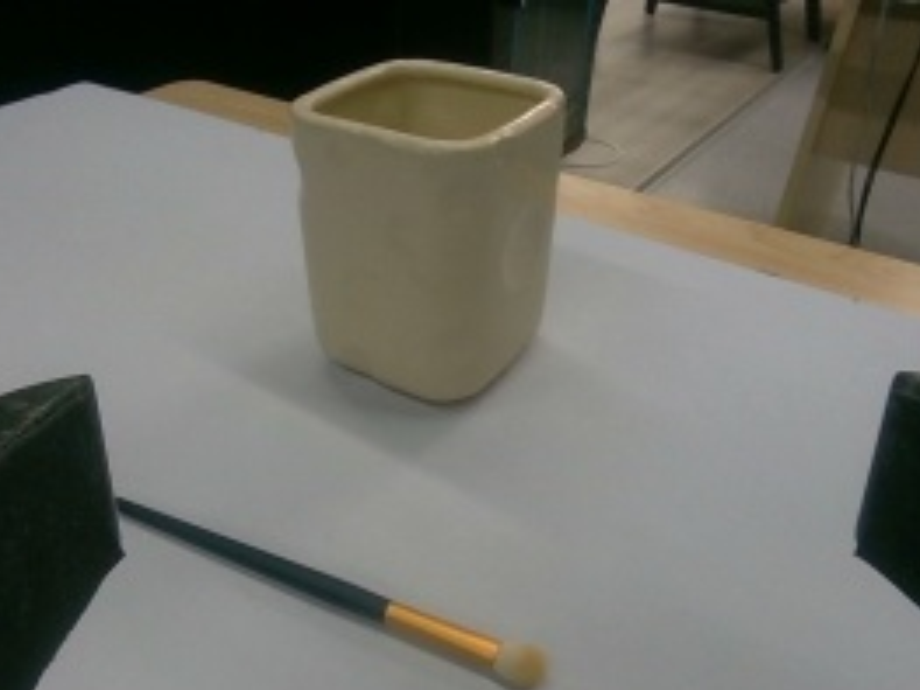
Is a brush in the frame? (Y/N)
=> Y
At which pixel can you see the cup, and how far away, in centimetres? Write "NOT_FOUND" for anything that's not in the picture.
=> <428, 218>, 25.1 centimeters
